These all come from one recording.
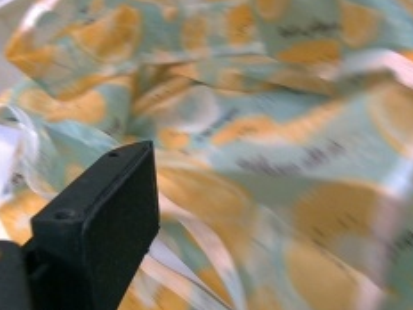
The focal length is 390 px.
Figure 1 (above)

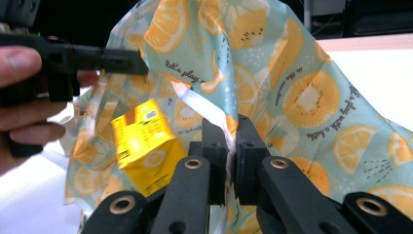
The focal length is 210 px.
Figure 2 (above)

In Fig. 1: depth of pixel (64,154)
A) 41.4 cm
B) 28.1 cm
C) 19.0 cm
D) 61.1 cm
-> C
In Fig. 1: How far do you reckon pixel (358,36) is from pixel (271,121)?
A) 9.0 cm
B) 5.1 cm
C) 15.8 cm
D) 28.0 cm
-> A
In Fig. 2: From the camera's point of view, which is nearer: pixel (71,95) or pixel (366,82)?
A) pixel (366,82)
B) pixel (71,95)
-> B
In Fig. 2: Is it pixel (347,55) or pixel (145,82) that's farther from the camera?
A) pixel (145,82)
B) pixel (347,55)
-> B
